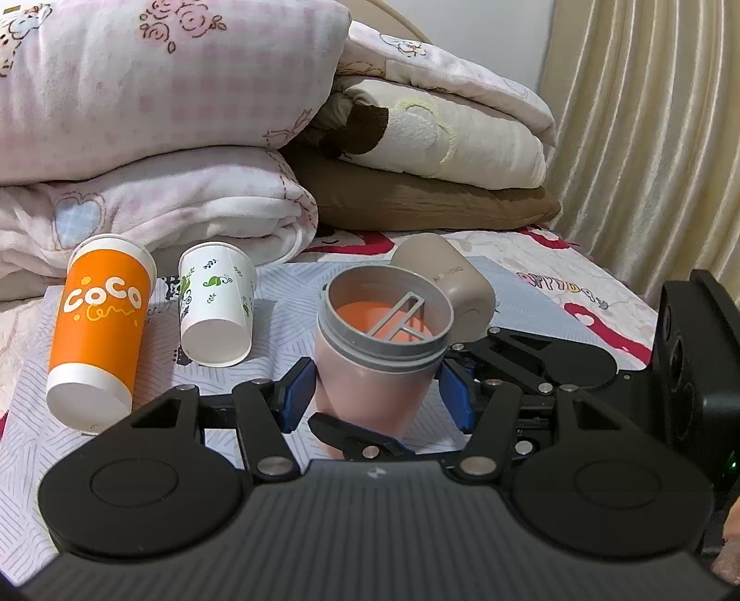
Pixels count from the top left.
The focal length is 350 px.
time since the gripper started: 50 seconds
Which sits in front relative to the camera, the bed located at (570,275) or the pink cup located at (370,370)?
pink cup
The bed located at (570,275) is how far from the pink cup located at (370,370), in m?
0.635
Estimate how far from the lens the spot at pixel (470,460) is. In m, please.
0.062
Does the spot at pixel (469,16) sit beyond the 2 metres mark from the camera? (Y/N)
N
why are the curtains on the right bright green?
they aren't green, they're a beige or tan colour.
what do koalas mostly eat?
koalas mostly eat eucalyptus leaves.
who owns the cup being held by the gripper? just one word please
unknown
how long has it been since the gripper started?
50 seconds
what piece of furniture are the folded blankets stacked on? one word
bed
